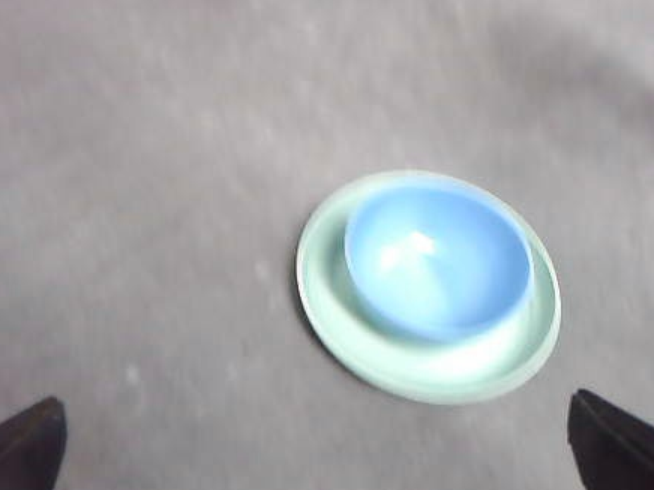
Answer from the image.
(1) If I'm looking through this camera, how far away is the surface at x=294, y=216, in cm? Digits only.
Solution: 57.2
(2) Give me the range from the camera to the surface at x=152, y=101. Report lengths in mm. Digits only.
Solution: 639
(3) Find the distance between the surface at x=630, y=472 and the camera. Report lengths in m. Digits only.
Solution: 0.100
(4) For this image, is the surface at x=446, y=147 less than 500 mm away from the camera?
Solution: No.
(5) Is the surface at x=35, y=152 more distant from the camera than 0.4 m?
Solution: Yes.
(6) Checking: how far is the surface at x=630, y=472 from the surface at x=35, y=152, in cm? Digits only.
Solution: 58.2
